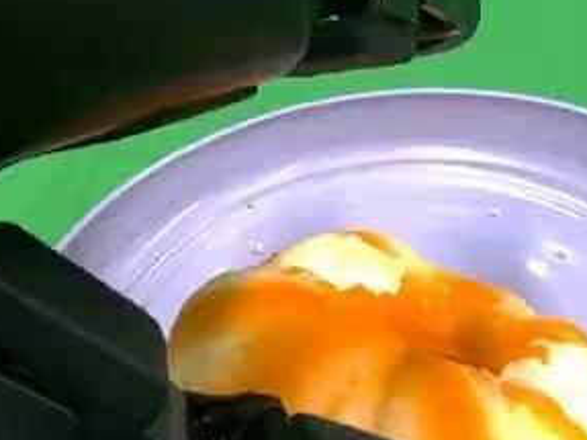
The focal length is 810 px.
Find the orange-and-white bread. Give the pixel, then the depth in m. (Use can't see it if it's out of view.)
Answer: [426, 385], 0.150 metres
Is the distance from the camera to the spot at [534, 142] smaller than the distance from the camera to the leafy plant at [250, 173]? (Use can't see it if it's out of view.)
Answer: can't see it
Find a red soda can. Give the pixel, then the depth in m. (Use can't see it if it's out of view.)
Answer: can't see it
